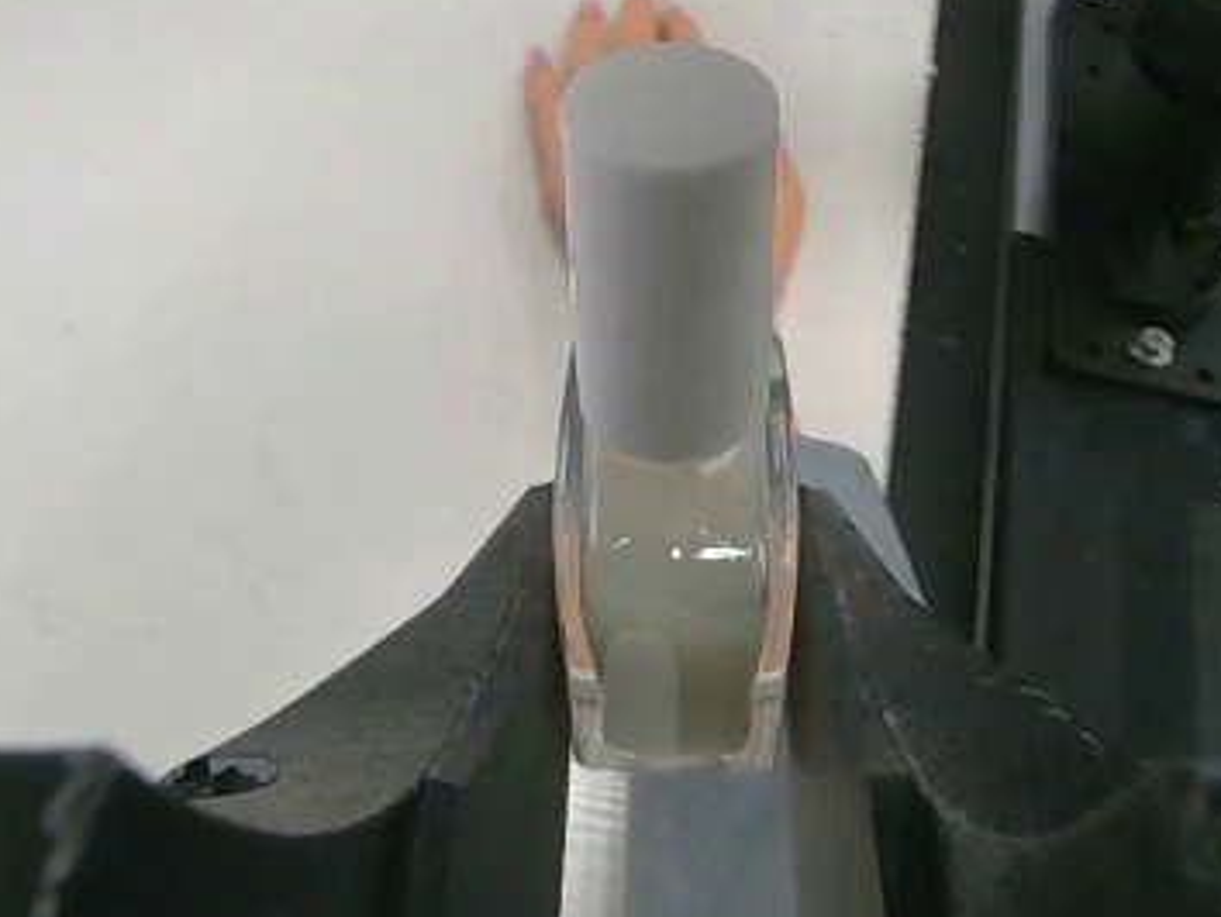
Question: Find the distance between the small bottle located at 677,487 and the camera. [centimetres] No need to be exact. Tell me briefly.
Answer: Approximately 11 cm.

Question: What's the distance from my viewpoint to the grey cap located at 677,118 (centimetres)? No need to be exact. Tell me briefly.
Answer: Close to 9 cm.

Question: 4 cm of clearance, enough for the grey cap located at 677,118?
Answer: Yes

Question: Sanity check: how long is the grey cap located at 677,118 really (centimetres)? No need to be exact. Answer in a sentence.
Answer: It's 3 cm long.

